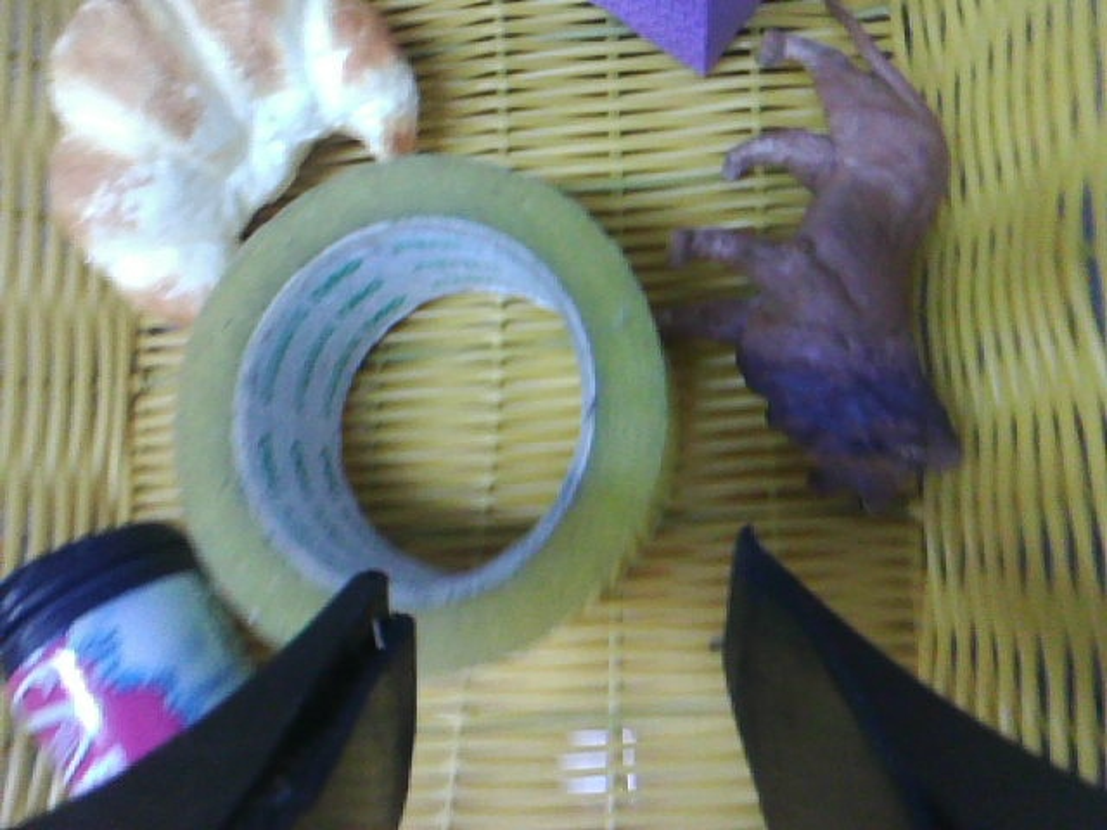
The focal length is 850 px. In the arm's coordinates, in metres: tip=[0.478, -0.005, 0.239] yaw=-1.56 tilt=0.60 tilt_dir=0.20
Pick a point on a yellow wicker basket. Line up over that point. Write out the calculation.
Yellow wicker basket: pixel (601, 727)
Going straight down, the gripper lands at: (623, 612)
Offset right in the image: about -0.007 m
Offset up in the image: about -0.028 m
Image right, in the arm's axes = (cos(yaw), sin(yaw)) = (cos(-1.56), sin(-1.56)) = (0.011, -1.000)
Image up, in the arm's axes = (-sin(yaw), cos(yaw)) = (1.000, 0.011)
Move = offset right * image right + offset up * image up = -0.007 * (0.011, -1.000) + (-0.028) * (1.000, 0.011) = (-0.028, 0.007) m
New position = tip + move = (0.478, -0.005) + (-0.028, 0.007) = (0.450, 0.002) m
Distance to move = sqrt((-0.028)^2 + 0.007^2) = 0.029 m
Already lined up (within 0.02 m)? 0.029 >= 0.02, so no
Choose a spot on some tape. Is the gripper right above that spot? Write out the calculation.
Tape: pixel (390, 237)
Going straight down, the gripper lands at: (623, 612)
Offset right in the image: about -0.045 m
Offset up in the image: about 0.084 m
Image right, in the arm's axes = (cos(yaw), sin(yaw)) = (cos(-1.56), sin(-1.56)) = (0.011, -1.000)
Image up, in the arm's axes = (-sin(yaw), cos(yaw)) = (1.000, 0.011)
Move = offset right * image right + offset up * image up = -0.045 * (0.011, -1.000) + 0.084 * (1.000, 0.011) = (0.084, 0.046) m
New position = tip + move = (0.478, -0.005) + (0.084, 0.046) = (0.562, 0.041) m
Distance to move = sqrt(0.084^2 + 0.046^2) = 0.096 m
Lined up (within 0.02 m)? 0.096 >= 0.02, so no
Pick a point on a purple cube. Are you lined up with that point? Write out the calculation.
Purple cube: pixel (694, 30)
Going straight down, the gripper lands at: (623, 612)
Offset right in the image: about 0.027 m
Offset up in the image: about 0.140 m
Image right, in the arm's axes = (cos(yaw), sin(yaw)) = (cos(-1.56), sin(-1.56)) = (0.011, -1.000)
Image up, in the arm's axes = (-sin(yaw), cos(yaw)) = (1.000, 0.011)
Move = offset right * image right + offset up * image up = 0.027 * (0.011, -1.000) + 0.140 * (1.000, 0.011) = (0.140, -0.025) m
New position = tip + move = (0.478, -0.005) + (0.140, -0.025) = (0.618, -0.030) m
Distance to move = sqrt(0.140^2 + (-0.025)^2) = 0.142 m
Lined up (within 0.02 m)? 0.142 >= 0.02, so no
